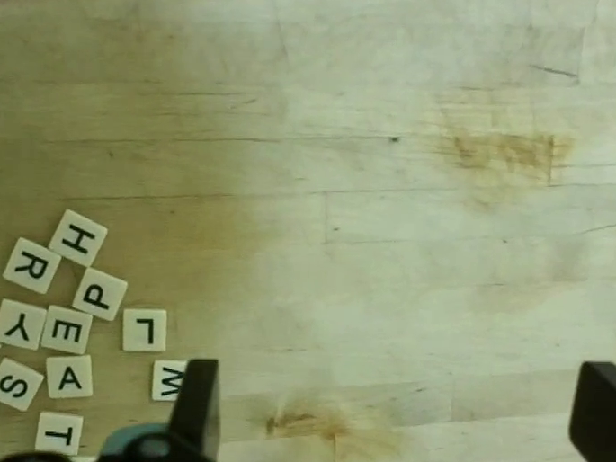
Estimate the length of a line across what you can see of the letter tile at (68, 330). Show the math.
True size ≈ 1.9 cm
Opposite edges: (44, 325), (88, 335)
Apparent size = √((88 − 44)² + (335 − 325)²) = 45 px
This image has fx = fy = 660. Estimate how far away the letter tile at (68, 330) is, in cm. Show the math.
Depth = focal length × true size / apparent size = 660 × 1.9 / 45 = 27.9 cm
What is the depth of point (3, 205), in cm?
27.4
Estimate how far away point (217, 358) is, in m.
0.306
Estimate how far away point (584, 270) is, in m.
0.329
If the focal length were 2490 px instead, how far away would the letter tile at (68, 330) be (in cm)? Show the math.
Depth = focal length × true size / apparent size = 2490 × 1.9 / 45 = 105.1 cm
